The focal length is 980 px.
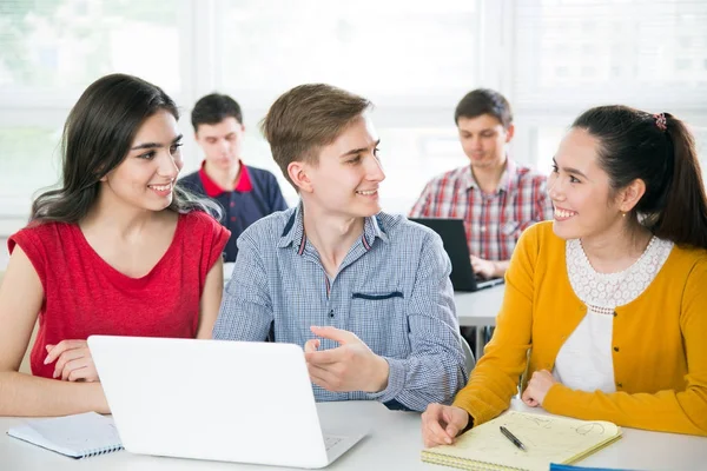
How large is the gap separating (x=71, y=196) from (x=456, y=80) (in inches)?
135

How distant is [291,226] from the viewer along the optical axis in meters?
2.24

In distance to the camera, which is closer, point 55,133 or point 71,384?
point 71,384

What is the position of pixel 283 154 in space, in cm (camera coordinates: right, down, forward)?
(-16, -19, 227)

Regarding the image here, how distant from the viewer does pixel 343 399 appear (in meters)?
2.09

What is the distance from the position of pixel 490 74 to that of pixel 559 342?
3337mm

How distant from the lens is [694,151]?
2.14 meters

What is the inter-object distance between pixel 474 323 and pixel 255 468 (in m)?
1.57

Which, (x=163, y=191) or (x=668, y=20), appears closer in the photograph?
(x=163, y=191)

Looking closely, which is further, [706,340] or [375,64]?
[375,64]

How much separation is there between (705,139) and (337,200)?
11.8ft

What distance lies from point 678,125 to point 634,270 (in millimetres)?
330

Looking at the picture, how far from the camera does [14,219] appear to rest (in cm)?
554

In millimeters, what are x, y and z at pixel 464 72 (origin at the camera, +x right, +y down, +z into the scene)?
(614, -900, 5391)

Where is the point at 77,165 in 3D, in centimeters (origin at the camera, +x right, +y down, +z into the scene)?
(-64, -16, 227)

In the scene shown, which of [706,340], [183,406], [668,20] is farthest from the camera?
[668,20]

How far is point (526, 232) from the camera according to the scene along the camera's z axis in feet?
7.50

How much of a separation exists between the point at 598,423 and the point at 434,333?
1.31 ft

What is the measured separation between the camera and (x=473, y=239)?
438 cm

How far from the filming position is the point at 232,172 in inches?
184

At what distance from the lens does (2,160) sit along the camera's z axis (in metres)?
5.59

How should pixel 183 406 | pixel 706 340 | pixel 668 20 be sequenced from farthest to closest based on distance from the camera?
pixel 668 20
pixel 706 340
pixel 183 406

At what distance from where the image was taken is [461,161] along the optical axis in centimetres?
545
